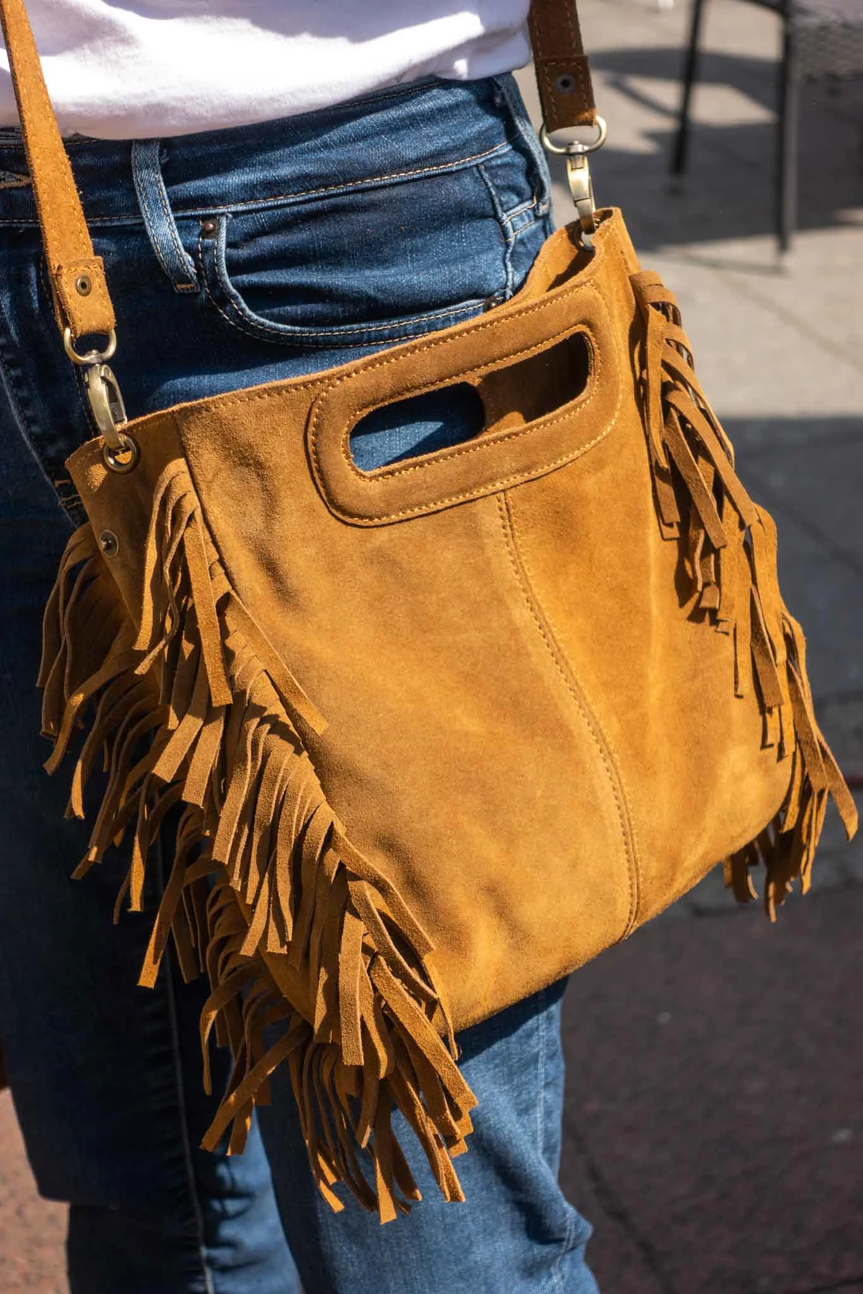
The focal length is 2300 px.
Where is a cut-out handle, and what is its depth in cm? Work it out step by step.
Location: (475, 369)
Edge pixels: (317, 483), (615, 338)
Size in pixels = sqrt((615 - 317)**2 + (483 - 338)**2) = 331 px
Physical size ~ 13.3 cm
Distance from the camera = focal length * physical size / size in pixels = 2300 * 13.3 / 331 = 92.4 cm
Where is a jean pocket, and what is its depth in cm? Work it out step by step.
Location: (370, 256)
Edge pixels: (207, 290), (538, 210)
Size in pixels = sqrt((538 - 207)**2 + (290 - 210)**2) = 341 px
Physical size ~ 13.8 cm
Distance from the camera = focal length * physical size / size in pixels = 2300 * 13.8 / 341 = 93.1 cm
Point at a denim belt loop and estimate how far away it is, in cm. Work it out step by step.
Location: (160, 217)
Edge pixels: (137, 140), (184, 291)
Size in pixels = sqrt((184 - 137)**2 + (291 - 140)**2) = 158 px
Physical size ~ 6.3 cm
Distance from the camera = focal length * physical size / size in pixels = 2300 * 6.3 / 158 = 91.7 cm
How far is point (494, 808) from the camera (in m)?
0.935
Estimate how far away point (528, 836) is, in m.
0.944
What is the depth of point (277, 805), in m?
0.905
